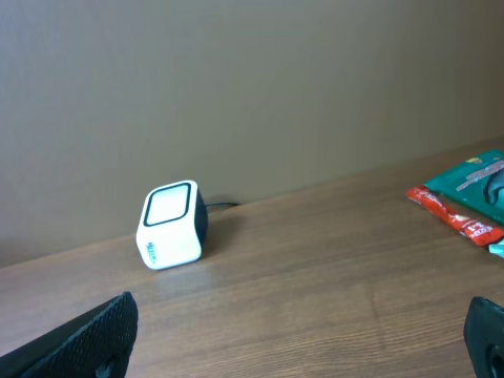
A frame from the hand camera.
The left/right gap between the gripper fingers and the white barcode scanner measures 7.4 inches to the left.
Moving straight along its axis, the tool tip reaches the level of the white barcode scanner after 14.1 inches.
